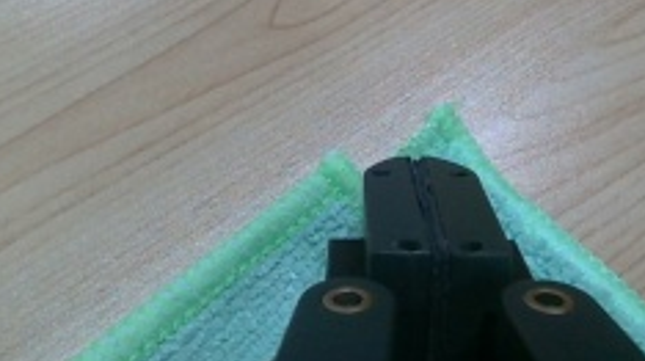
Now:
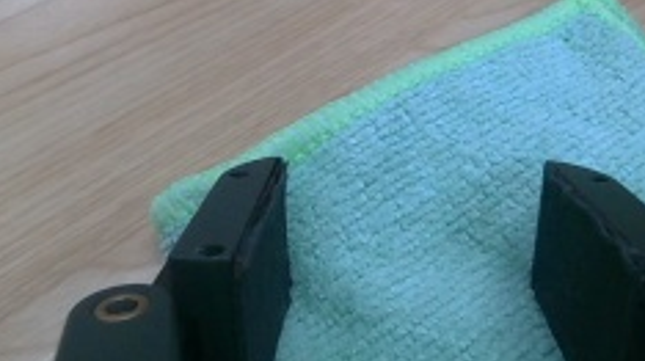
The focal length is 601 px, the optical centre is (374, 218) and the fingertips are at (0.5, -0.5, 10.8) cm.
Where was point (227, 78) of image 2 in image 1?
[320, 148]
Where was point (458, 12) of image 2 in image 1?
[547, 74]
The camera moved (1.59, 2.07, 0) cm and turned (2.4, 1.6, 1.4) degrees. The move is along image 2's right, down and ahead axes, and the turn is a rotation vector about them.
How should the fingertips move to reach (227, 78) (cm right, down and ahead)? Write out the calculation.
Same point in image 1: (320, 148)
Lens distortion: small
With the camera's turn undone = (320, 148) rotated by (-2.4, -1.6, -1.4) degrees = (302, 175)
Parallax in y = 175 - 78 = 97 px
Pixels from centre = 175 - 218 = -43 px
Depth = (focal length · move down - pixels from centre · move ahead) / parallax = (601 · 2.07 - (-43) · 0) / 97 = (1244.07 - 0) / 97 = 1244.07 / 97 = 12.8 cm
Right of the camera = (x - centre x) · depth / focal length = (227 - 374) · 12.8 / 601 = -3.1 cm
Down from the camera = (y - centre y) · depth / focal length = (78 - 218) · 12.8 / 601 = -3.0 cm
Offset = (right, down, depth) - fingertips = (-3.1, -3.0, 12.8) - (0.5, -0.5, 10.8) = (-3.6, -2.5, 2.0) cm
Between the fingers? no
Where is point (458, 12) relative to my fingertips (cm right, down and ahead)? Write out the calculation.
Same point in image 1: (547, 74)
Lens distortion: small
With the camera's turn undone = (547, 74) rotated by (-2.4, -1.6, -1.4) degrees = (524, 97)
Parallax in y = 97 - 12 = 85 px
Pixels from centre = 97 - 218 = -121 px
Depth = (focal length · move down - pixels from centre · move ahead) / parallax = (601 · 2.07 - (-121) · 0) / 85 = (1244.07 - 0) / 85 = 1244.07 / 85 = 14.6 cm
Right of the camera = (x - centre x) · depth / focal length = (458 - 374) · 14.6 / 601 = 2.0 cm
Down from the camera = (y - centre y) · depth / focal length = (12 - 218) · 14.6 / 601 = -5.0 cm
Offset = (right, down, depth) - fingertips = (2.0, -5.0, 14.6) - (0.5, -0.5, 10.8) = (1.5, -4.5, 3.8) cm
Between the fingers? no
